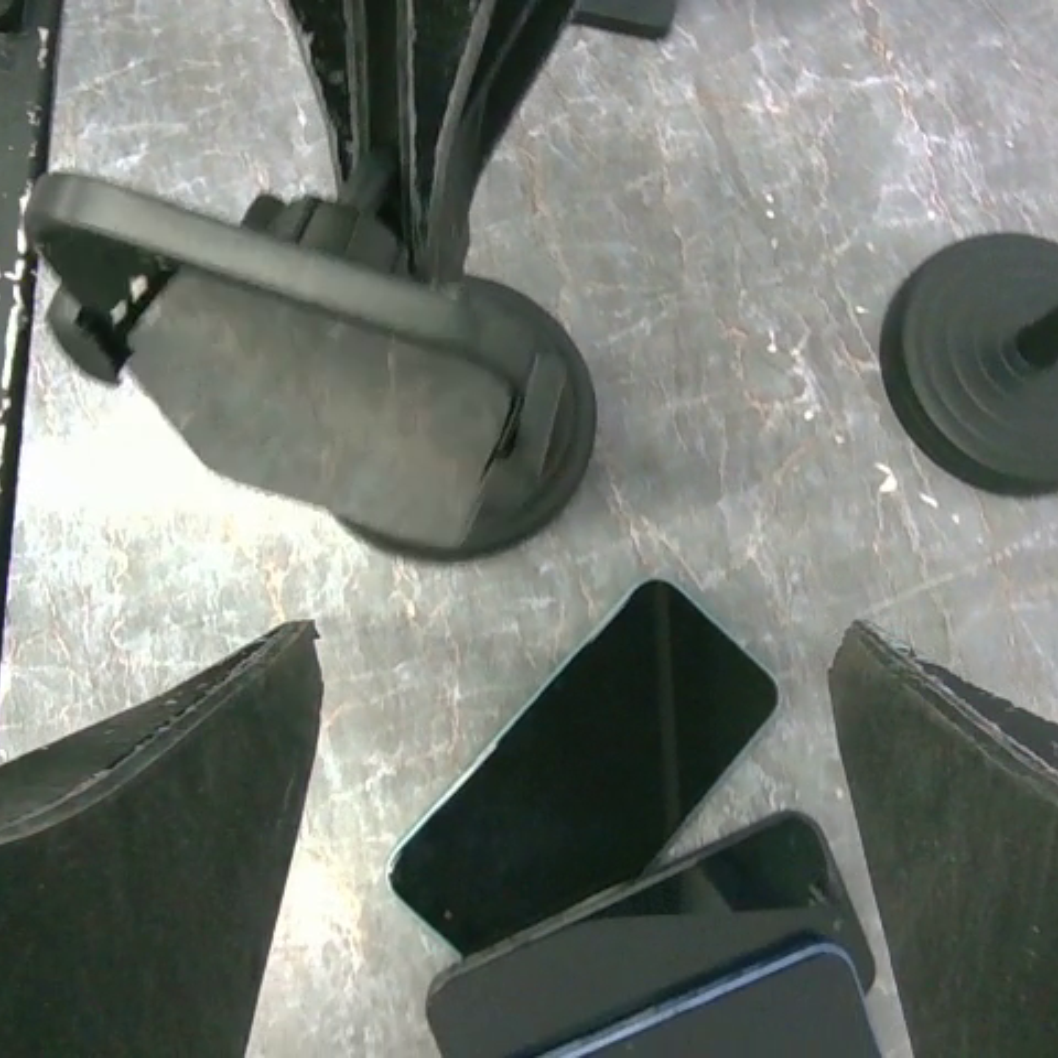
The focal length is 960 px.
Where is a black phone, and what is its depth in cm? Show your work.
Location: (580, 792)
Edges: (447, 938), (726, 635)
Size in pixels = √((726 − 447)² + (938 − 635)²) = 412 px
True size ≈ 14.3 cm
Depth = focal length × true size ÷ size in pixels = 960 × 14.3 ÷ 412 = 33.3 cm
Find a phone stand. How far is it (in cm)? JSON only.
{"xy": [1015, 351], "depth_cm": 38.1}
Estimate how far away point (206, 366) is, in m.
0.17
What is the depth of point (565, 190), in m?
0.39
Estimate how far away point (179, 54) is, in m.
0.39
